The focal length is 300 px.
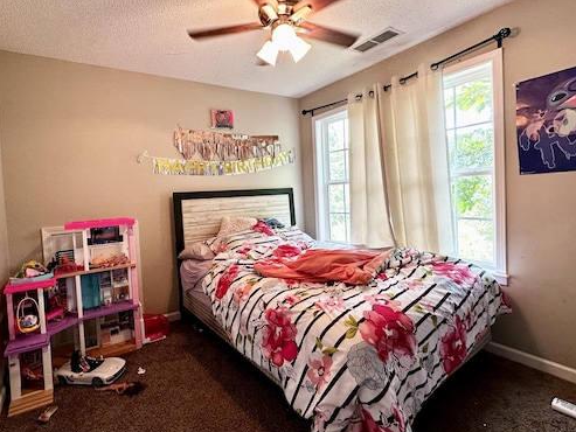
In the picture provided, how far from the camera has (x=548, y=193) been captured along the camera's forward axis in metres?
2.21

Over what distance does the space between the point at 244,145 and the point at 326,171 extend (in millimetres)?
1090

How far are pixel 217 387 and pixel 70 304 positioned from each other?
137 centimetres

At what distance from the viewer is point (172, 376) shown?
2178mm

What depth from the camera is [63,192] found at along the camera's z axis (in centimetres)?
252

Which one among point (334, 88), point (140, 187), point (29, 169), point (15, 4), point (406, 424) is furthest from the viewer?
point (334, 88)

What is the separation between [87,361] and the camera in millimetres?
2173

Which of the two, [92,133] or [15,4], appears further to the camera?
[92,133]

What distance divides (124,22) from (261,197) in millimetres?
2183

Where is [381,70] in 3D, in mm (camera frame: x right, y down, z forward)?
(909, -1455, 3061)

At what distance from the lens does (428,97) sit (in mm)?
2645

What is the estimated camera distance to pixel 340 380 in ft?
4.28

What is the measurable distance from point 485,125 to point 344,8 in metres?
1.43

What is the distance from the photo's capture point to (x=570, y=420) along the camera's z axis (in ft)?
6.05

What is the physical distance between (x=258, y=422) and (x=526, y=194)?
2.33 meters

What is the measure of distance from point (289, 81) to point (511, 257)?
2641 mm

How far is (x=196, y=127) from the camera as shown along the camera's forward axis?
324 centimetres

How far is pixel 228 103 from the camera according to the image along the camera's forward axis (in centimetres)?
345

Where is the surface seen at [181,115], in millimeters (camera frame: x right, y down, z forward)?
(-1159, -1097, 3131)

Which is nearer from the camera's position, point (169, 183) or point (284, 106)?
point (169, 183)

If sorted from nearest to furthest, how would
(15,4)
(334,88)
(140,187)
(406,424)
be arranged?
(406,424) → (15,4) → (140,187) → (334,88)

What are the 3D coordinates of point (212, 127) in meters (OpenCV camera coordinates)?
(-0.88, -1.01, 3.35)

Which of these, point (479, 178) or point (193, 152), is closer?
point (479, 178)
